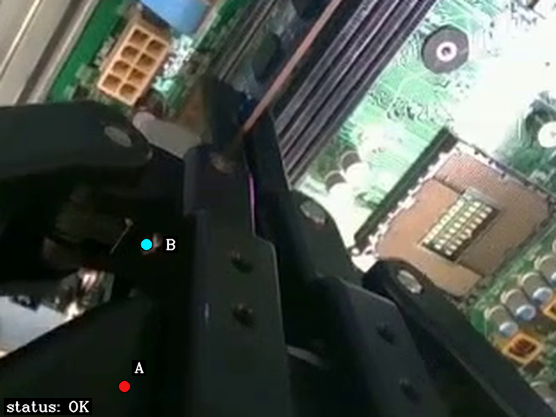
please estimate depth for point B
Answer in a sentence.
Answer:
The z-distance from the camera to point B is 0.108 m.
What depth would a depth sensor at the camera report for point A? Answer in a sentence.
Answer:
The photo places point A at a depth of 0.076 m.
